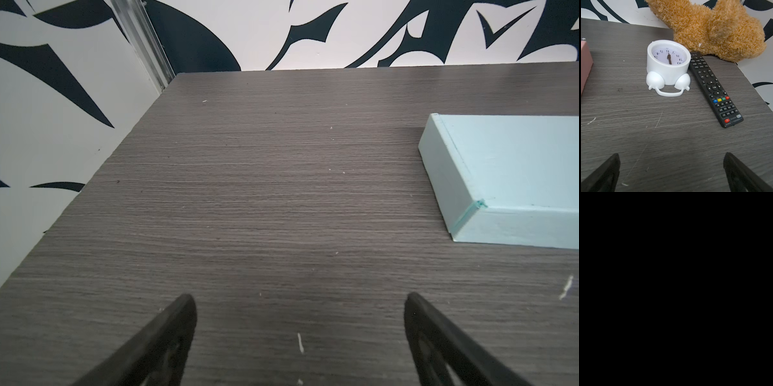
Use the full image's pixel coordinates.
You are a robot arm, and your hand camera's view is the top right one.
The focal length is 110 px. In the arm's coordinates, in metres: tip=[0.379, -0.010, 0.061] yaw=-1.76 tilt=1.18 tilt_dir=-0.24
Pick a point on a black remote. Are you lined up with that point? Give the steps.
Black remote: at (713, 88)
Going straight down, the gripper lands at: (669, 169)
Gap right in the image ~ 0.083 m
Gap up in the image ~ 0.130 m
Image right, in the arm's axes = (cos(yaw), sin(yaw)) = (cos(-1.76), sin(-1.76)) = (-0.188, -0.982)
Image up, in the arm's axes = (-sin(yaw), cos(yaw)) = (0.982, -0.188)
Move = gap right * image right + gap up * image up = 0.083 * (-0.188, -0.982) + 0.130 * (0.982, -0.188) = (0.112, -0.106) m
New position = tip + move = (0.379, -0.010) + (0.112, -0.106) = (0.491, -0.116) m
Distance to move = sqrt(0.112**2 + (-0.106)**2) = 0.154 m
Lined up (within 0.02 m)? 0.154 >= 0.02, so no
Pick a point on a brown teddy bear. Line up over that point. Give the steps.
Brown teddy bear: at (708, 26)
Going straight down, the gripper lands at: (669, 169)
Gap right in the image ~ 0.068 m
Gap up in the image ~ 0.234 m
Image right, in the arm's axes = (cos(yaw), sin(yaw)) = (cos(-1.76), sin(-1.76)) = (-0.188, -0.982)
Image up, in the arm's axes = (-sin(yaw), cos(yaw)) = (0.982, -0.188)
Move = gap right * image right + gap up * image up = 0.068 * (-0.188, -0.982) + 0.234 * (0.982, -0.188) = (0.217, -0.111) m
New position = tip + move = (0.379, -0.010) + (0.217, -0.111) = (0.596, -0.121) m
Distance to move = sqrt(0.217**2 + (-0.111)**2) = 0.244 m
Already lined up (within 0.02 m)? 0.244 >= 0.02, so no
